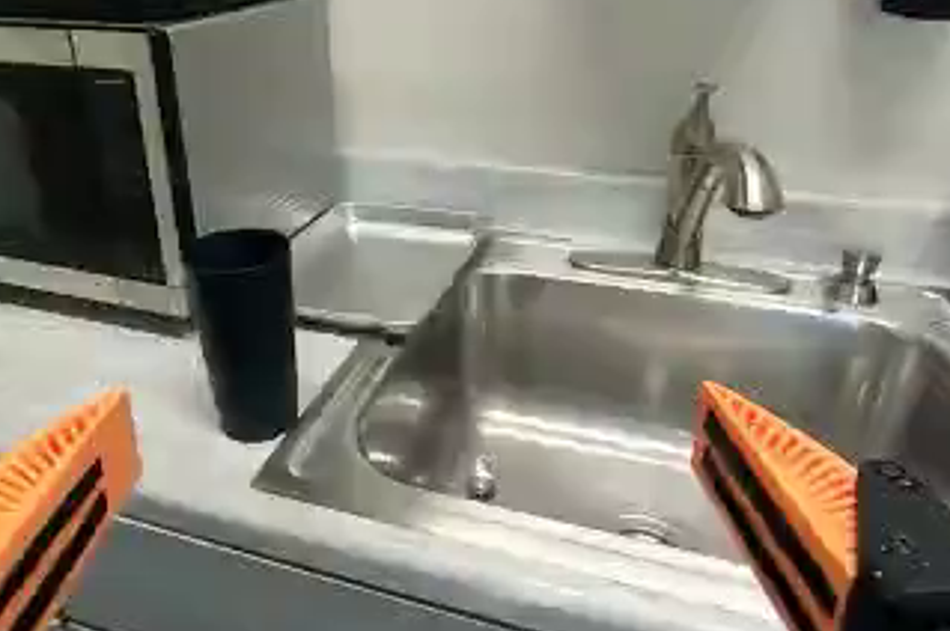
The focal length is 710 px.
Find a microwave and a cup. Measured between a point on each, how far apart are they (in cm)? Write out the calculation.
Microwave: at (46, 156), depth ~ 72.0 cm
Cup: at (239, 275), depth ~ 54.3 cm
Gap across the image ~ 26.4 cm
Depth gap = 72.0 - 54.3 = 17.7 cm
Straight-line distance = sqrt(gap across the image**2 + depth gap**2) = sqrt(26.4**2 + 17.7**2) = 31.8 cm
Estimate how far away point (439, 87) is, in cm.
100.9
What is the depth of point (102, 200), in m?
0.718
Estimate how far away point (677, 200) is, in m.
0.837
